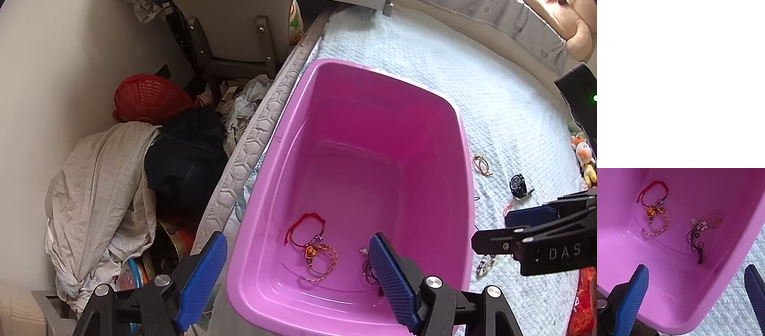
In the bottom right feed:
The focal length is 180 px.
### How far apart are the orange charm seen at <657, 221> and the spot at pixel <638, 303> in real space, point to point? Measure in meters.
0.292

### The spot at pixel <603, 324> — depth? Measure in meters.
0.075

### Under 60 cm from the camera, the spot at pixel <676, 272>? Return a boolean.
true

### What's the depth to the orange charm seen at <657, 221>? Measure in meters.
0.383

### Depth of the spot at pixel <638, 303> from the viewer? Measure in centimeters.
10.9

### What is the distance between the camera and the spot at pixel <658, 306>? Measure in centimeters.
24.2

